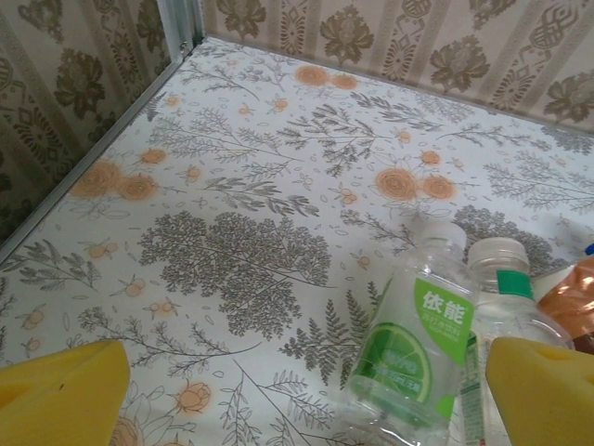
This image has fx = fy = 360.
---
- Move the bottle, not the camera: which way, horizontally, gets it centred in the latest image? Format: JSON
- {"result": "left"}
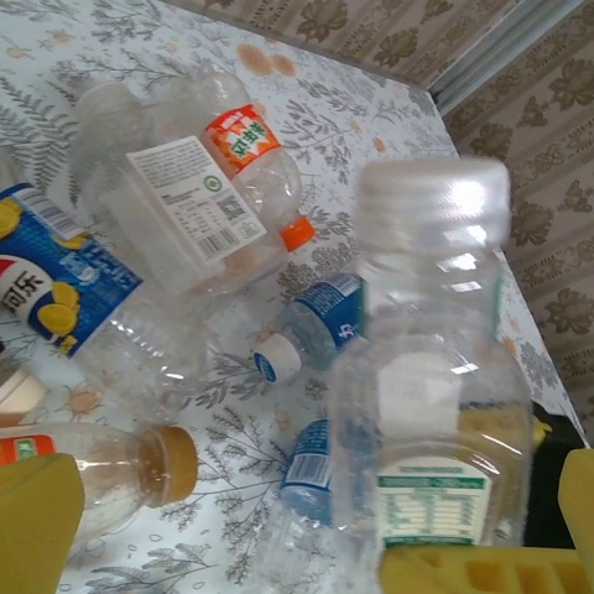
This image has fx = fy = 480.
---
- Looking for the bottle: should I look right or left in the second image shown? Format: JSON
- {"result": "left"}
